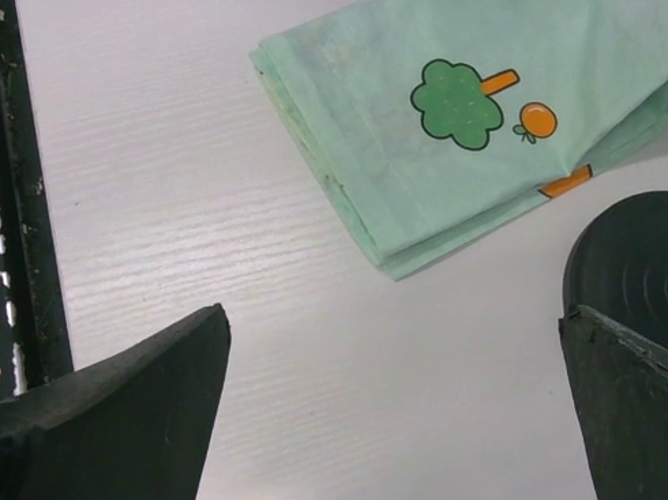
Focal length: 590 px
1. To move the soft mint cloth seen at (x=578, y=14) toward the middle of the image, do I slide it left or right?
Left.
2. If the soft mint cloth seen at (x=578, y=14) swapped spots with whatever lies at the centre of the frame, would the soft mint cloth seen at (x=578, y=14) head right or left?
Left.
